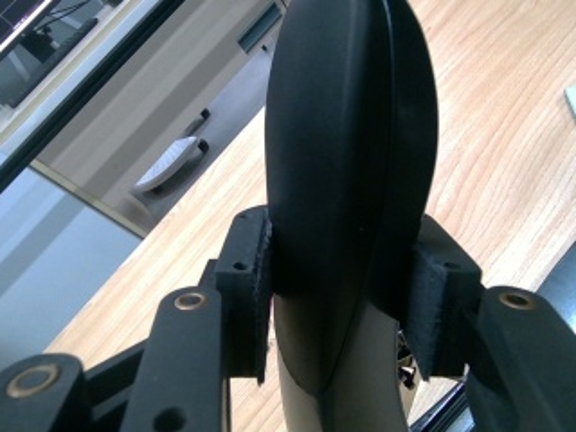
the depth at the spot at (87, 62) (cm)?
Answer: about 110.1 cm
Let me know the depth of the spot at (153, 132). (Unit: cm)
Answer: about 147.2 cm
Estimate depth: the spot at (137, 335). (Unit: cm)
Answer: about 43.3 cm
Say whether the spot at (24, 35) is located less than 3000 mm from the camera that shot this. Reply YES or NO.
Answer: YES
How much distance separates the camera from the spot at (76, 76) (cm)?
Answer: about 106.8 cm
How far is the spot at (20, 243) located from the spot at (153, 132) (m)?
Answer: about 0.584 m
